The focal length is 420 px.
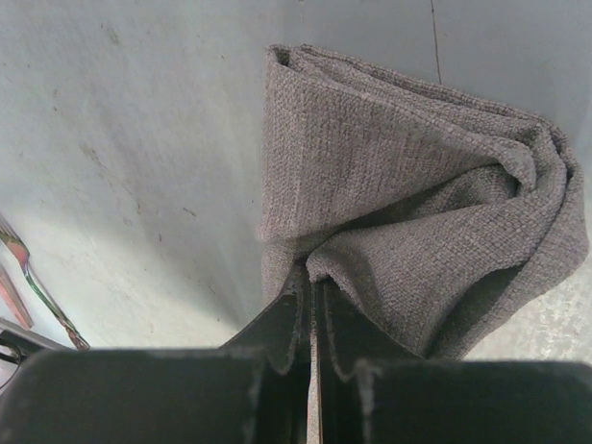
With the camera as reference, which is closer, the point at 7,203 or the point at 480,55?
the point at 480,55

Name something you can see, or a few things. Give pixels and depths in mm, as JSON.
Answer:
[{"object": "napkin", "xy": [407, 185], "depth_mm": 115}]

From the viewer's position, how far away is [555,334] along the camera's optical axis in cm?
13.8

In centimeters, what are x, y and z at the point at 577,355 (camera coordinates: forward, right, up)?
(13.9, 9.9, -4.7)

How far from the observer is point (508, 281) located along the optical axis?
4.37 inches

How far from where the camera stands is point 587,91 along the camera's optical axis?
0.298ft

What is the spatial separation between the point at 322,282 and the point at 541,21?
8.4 cm

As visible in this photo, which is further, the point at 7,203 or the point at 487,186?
the point at 7,203

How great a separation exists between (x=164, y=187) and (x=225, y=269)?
5.0cm

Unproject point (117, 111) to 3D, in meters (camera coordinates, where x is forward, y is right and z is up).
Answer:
(0.174, -0.073, 0.045)

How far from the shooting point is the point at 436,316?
11.8cm

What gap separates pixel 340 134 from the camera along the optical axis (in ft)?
0.36

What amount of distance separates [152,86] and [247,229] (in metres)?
0.07

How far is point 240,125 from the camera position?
0.15 m

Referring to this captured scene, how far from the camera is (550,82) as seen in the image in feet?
0.31

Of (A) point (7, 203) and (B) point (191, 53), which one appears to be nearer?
(B) point (191, 53)

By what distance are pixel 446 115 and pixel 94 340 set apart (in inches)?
15.69

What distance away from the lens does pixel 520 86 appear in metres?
0.10
